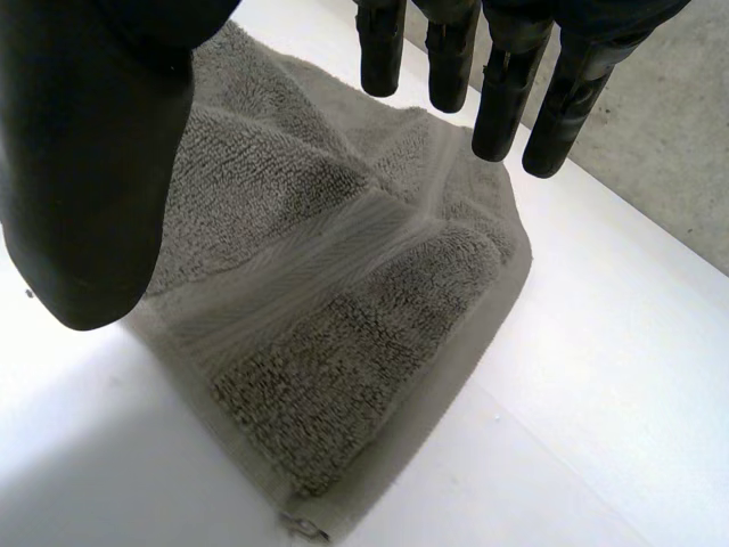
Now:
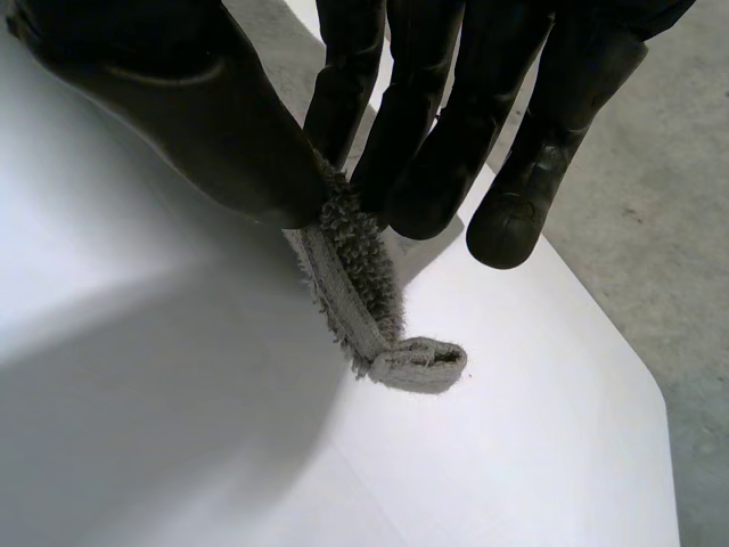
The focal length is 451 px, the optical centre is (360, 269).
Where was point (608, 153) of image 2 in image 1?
[723, 128]
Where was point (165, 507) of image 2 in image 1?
out of view
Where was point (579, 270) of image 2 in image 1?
[715, 258]
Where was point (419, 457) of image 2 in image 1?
[672, 493]
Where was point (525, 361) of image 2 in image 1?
[715, 367]
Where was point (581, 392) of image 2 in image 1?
out of view
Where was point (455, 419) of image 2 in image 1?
[683, 444]
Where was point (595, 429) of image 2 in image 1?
out of view
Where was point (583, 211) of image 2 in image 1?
[706, 195]
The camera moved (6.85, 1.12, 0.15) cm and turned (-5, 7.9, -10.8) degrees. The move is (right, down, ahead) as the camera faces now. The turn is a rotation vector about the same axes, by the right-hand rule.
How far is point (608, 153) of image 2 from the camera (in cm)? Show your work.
In image 1: (723, 128)
Lens distortion: small
With the camera's turn undone = (723, 128) rotated by (5, -7.9, 10.8) degrees = (659, 160)
Disparity in x = 659 - 608 = 51 px
Pixels from centre = 659 - 360 = 299 px
Depth = (focal length * move right - pixels from centre * move ahead) / disparity = (451 * 6.85 - 299 * 0.15) / 51 = (3089.35 - 44.85) / 51 = 3044.5 / 51 = 59.7 cm
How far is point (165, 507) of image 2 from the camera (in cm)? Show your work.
In image 1: out of view, so can't triangulate
Estimated depth: about 15.4 cm
